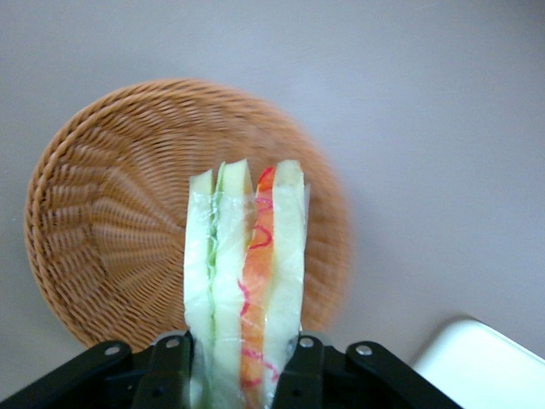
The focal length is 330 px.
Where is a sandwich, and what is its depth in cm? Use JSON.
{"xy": [248, 282], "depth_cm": 11.7}
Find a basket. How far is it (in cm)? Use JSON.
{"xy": [111, 231], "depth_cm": 33.5}
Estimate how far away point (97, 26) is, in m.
0.300
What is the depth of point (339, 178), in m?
0.330
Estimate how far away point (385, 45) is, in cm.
30.2
